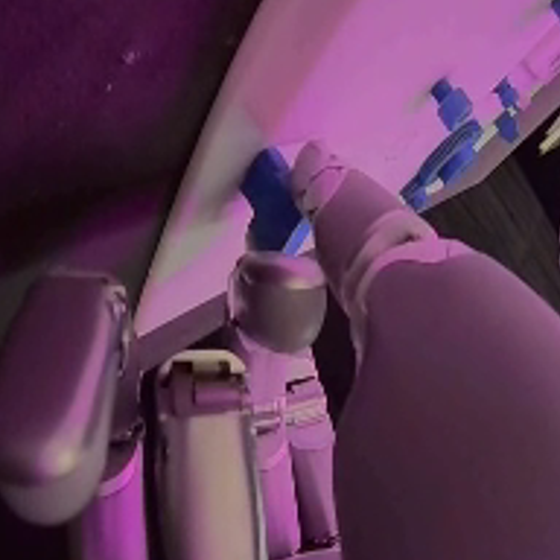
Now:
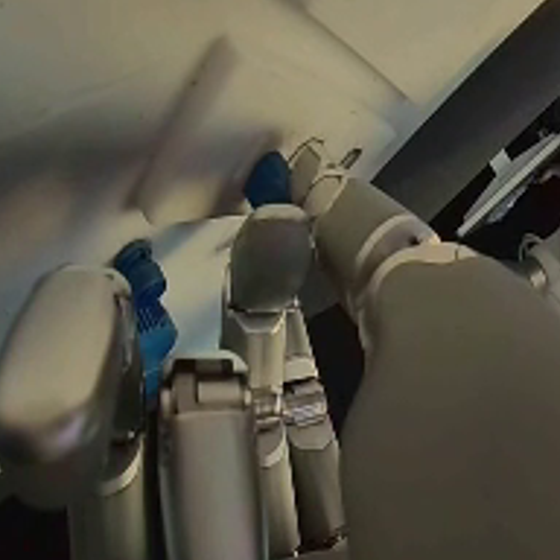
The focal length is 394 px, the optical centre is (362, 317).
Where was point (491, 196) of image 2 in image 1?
out of view
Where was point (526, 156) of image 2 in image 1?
out of view
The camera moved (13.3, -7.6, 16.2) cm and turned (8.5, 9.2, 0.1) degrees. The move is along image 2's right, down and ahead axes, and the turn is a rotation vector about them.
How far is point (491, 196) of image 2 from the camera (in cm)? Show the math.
Same point in image 1: out of view, so can't triangulate
Estimated depth ≈ 154.3 cm
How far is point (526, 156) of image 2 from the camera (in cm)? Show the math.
Same point in image 1: out of view, so can't triangulate
Estimated depth ≈ 138.7 cm
